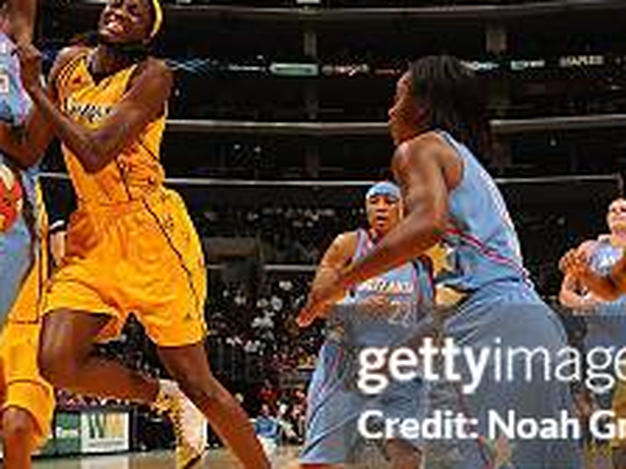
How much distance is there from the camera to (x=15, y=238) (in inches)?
204

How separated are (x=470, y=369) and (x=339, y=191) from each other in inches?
1557

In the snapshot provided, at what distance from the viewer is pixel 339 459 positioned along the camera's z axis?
693 cm

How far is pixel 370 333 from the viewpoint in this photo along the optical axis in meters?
8.81

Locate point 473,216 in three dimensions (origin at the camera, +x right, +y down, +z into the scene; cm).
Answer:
(46, -5, 390)

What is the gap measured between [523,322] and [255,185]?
39217 millimetres

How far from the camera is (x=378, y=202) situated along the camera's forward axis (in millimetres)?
7253

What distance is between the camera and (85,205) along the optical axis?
215 inches

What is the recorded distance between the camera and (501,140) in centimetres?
4399

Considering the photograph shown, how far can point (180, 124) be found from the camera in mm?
42087

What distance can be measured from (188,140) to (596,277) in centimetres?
3691

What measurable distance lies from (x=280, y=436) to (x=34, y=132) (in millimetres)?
24361

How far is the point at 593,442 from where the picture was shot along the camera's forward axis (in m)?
20.3

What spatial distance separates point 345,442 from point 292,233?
35306mm

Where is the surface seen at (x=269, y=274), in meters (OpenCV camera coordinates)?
(-1.34, 1.23, 40.67)

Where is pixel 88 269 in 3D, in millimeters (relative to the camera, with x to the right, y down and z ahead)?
(-926, 145, 5426)

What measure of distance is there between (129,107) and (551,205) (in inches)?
1535

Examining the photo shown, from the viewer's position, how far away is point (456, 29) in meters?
44.5
